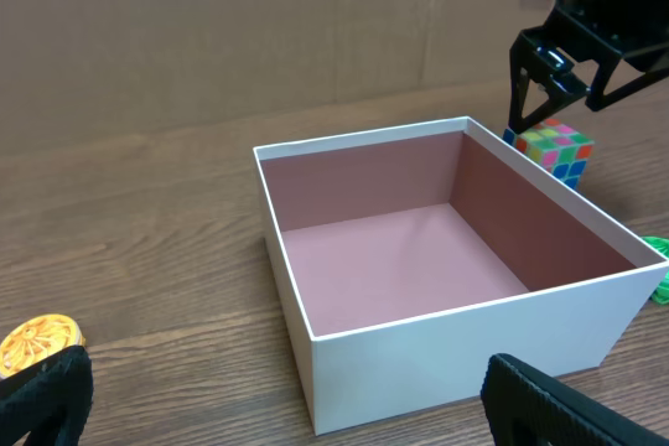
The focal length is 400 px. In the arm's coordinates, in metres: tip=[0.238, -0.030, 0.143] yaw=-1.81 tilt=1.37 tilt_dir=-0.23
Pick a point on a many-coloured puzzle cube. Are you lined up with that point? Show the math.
Many-coloured puzzle cube: at (551, 143)
Spot straight below the gripper: below the image
Gap right in the image ≈ 0.240 m
Gap up in the image ≈ 0.288 m
Image right, in the arm's axes = (cos(yaw), sin(yaw)) = (cos(-1.81), sin(-1.81)) = (-0.237, -0.972)
Image up, in the arm's axes = (-sin(yaw), cos(yaw)) = (0.972, -0.237)
Move = gap right × image right + gap up × image up = 0.240 × (-0.237, -0.972) + 0.288 × (0.972, -0.237) = (0.223, -0.302) m
Target = tip + move = (0.238, -0.030) + (0.223, -0.302) = (0.461, -0.332) m
Distance to move = √(0.223² + (-0.302)²) = 0.375 m
Lined up (within 0.02 m)? 0.375 ≥ 0.02, so no
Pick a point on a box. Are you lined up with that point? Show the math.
Box: at (450, 260)
Spot straight below the gripper: below the image
Gap right in the image ≈ 0.126 m
Gap up in the image ≈ 0.192 m
Image right, in the arm's axes = (cos(yaw), sin(yaw)) = (cos(-1.81), sin(-1.81)) = (-0.237, -0.972)
Image up, in the arm's axes = (-sin(yaw), cos(yaw)) = (0.972, -0.237)
Move = gap right × image right + gap up × image up = 0.126 × (-0.237, -0.972) + 0.192 × (0.972, -0.237) = (0.157, -0.168) m
Target = tip + move = (0.238, -0.030) + (0.157, -0.168) = (0.395, -0.198) m
Distance to move = √(0.157² + (-0.168)²) = 0.230 m
Lined up (within 0.02 m)? 0.230 ≥ 0.02, so no
